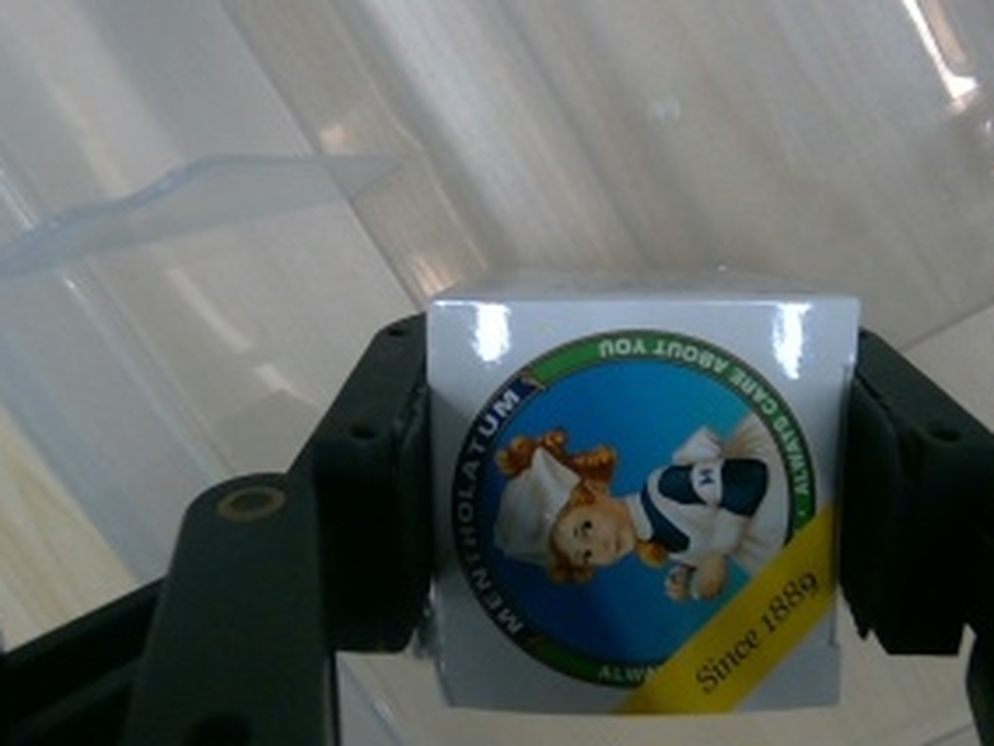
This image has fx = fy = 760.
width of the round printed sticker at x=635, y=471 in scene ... 4 centimeters
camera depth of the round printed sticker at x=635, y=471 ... 8 centimeters
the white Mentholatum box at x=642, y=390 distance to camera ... 8 centimeters
